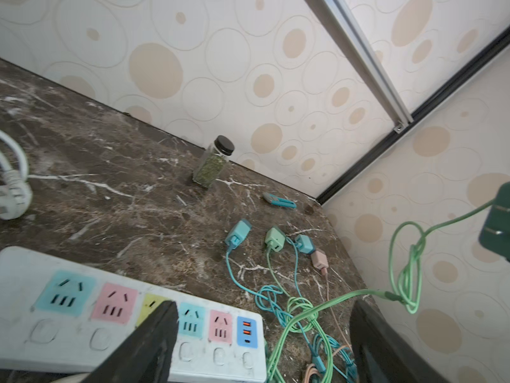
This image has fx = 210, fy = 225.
Query: Does the white power strip at column 49, row 313 sit sideways between the green plug at column 274, row 238 and the image's left edge? Format: JSON
Result: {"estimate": "yes"}
Query: A vertical line starts at the photo's centre and slides sideways. To cross the white power strip at column 49, row 313 before reaching a side edge, which way should it slide, right or left? Format: JSON
Result: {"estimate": "left"}
